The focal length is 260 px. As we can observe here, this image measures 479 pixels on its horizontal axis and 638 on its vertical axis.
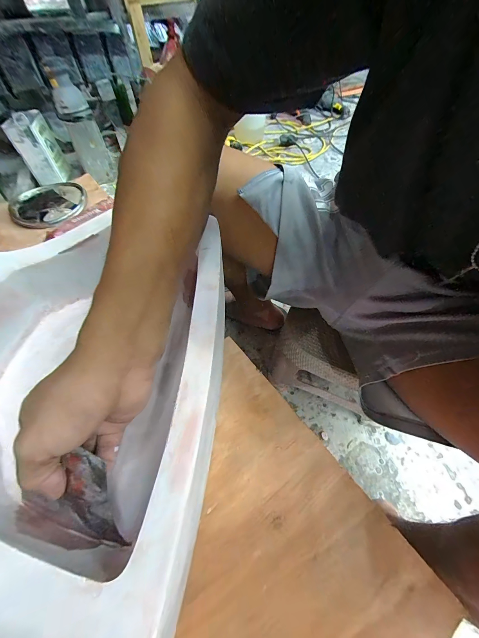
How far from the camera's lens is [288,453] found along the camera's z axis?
1.000 feet

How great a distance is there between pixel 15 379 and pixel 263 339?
1.639 ft

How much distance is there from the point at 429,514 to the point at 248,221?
61.1cm

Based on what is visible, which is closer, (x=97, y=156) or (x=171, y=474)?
(x=171, y=474)

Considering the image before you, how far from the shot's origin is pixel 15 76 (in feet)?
3.88

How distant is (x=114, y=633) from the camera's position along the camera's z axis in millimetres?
139

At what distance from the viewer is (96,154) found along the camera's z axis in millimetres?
1122

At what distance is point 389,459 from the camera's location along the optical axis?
531 millimetres

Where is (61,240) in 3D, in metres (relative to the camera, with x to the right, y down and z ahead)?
(-0.218, -0.096, 0.320)

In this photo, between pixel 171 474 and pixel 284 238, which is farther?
pixel 284 238

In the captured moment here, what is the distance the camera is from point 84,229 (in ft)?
1.09

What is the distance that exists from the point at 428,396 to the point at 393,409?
0.210 feet

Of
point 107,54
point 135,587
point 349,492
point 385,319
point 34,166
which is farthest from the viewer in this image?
point 107,54

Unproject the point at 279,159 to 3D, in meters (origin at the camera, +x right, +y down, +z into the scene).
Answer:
(0.186, -0.740, 1.218)

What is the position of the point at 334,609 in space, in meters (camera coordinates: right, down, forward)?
(0.085, 0.258, 0.233)

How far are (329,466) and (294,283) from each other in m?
0.27

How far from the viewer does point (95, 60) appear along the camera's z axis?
1211 millimetres

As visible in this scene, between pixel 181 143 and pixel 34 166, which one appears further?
pixel 34 166

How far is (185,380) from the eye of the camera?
0.22 m

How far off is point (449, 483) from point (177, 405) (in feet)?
1.95

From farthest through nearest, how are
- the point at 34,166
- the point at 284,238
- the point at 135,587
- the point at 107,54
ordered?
the point at 107,54, the point at 34,166, the point at 284,238, the point at 135,587

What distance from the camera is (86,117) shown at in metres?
1.04

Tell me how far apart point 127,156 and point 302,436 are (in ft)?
1.09
